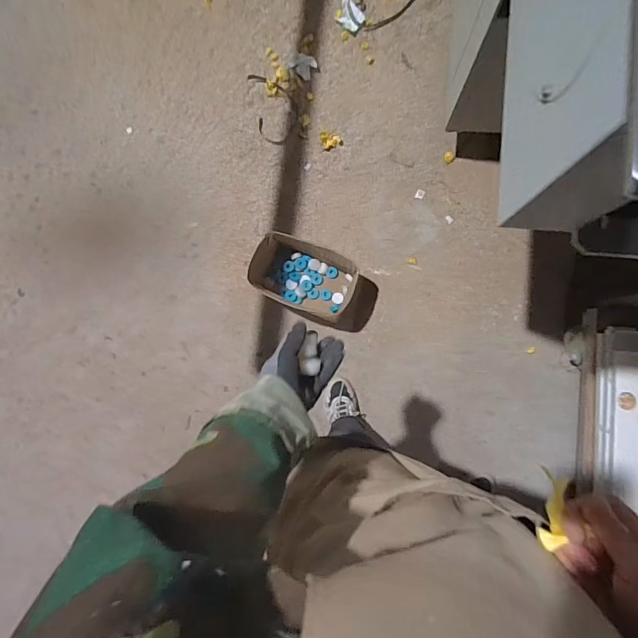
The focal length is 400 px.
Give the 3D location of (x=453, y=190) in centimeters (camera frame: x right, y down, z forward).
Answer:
(40.6, -38.8, 120.6)

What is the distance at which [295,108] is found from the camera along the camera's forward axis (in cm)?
125.0

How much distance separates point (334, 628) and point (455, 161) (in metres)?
1.268

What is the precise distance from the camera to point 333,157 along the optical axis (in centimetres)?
123.8

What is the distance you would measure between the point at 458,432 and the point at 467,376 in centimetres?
16.3

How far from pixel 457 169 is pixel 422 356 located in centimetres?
57.3

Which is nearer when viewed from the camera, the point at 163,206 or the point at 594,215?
the point at 594,215

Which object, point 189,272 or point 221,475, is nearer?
point 221,475

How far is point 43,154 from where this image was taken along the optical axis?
4.441ft

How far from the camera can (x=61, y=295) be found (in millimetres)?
1301

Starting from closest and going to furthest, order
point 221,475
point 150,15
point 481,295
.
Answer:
point 221,475
point 481,295
point 150,15

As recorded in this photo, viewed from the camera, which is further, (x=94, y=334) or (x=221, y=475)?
(x=94, y=334)

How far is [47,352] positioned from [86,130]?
74.3 cm

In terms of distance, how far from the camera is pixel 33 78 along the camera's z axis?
1355 mm

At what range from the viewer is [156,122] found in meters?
1.310

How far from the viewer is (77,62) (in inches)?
52.59

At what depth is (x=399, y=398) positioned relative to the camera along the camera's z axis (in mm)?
1194

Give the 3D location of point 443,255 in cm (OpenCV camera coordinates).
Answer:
(37.4, -18.9, 119.4)

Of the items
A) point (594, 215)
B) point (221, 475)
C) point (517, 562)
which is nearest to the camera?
point (517, 562)

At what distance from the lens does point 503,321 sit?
3.856 feet

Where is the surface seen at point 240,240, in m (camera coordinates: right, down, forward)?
(-0.247, -0.248, 1.255)

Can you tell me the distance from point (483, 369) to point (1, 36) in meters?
1.936

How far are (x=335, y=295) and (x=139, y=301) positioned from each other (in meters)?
0.637
